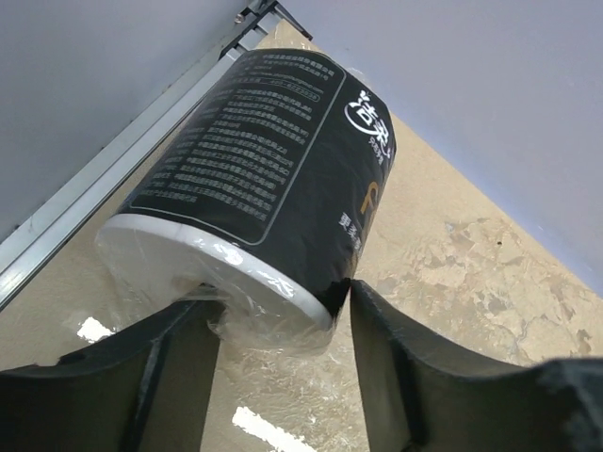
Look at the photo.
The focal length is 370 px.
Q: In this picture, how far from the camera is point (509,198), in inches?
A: About 13.6 inches.
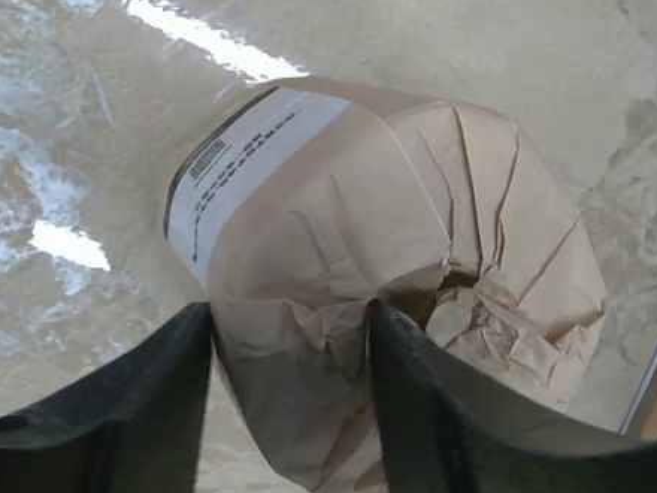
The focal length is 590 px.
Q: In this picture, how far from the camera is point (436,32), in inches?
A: About 9.6 inches.
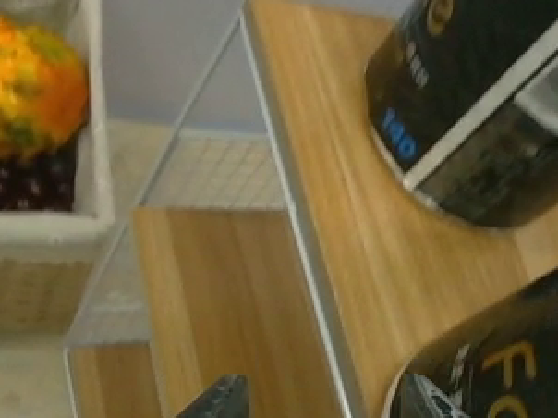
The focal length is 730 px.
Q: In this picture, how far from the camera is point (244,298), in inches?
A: About 16.7 inches.
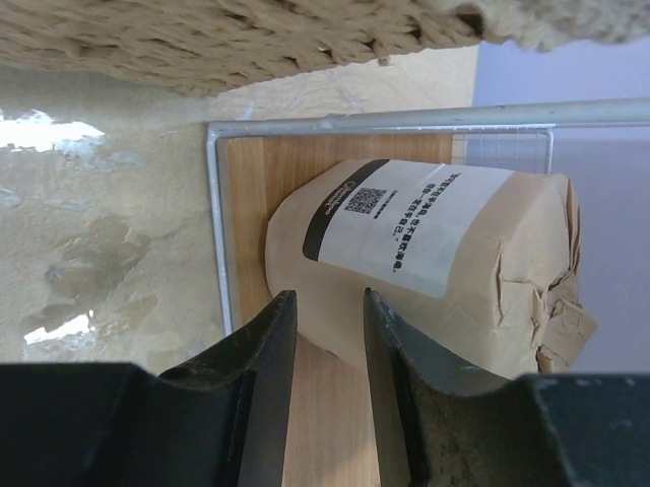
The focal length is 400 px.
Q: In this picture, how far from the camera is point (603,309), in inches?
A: About 12.8 inches.
